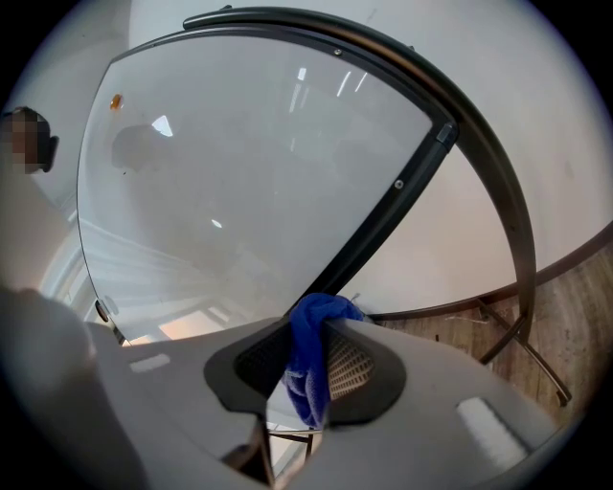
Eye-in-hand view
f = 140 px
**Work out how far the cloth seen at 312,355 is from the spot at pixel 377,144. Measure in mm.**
152

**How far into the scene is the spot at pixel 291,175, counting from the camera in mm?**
86

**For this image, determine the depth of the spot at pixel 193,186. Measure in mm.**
95

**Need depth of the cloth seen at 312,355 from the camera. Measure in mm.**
93

